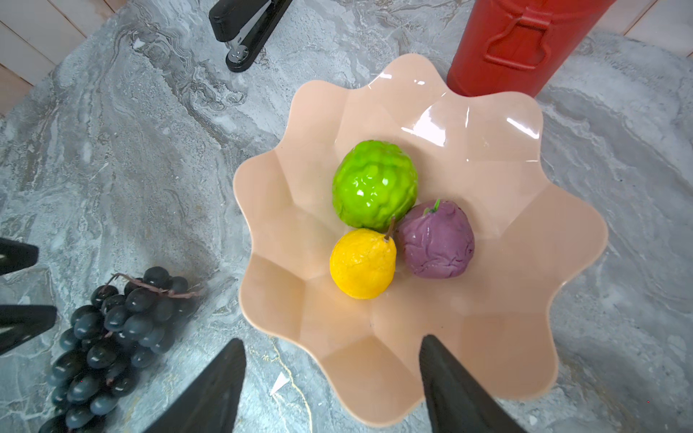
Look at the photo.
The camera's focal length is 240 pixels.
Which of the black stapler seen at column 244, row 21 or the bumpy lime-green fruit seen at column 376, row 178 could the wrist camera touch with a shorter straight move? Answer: The bumpy lime-green fruit.
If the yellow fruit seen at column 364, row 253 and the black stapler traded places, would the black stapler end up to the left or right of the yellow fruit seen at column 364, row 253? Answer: Right.
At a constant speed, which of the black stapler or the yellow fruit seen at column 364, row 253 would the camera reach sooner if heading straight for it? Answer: The yellow fruit.
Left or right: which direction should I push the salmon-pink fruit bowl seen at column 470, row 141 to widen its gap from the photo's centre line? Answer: Right.
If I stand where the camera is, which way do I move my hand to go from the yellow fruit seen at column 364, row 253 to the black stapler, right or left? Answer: Left.
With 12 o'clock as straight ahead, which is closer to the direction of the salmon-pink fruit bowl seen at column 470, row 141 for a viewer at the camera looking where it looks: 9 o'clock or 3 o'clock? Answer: 3 o'clock.
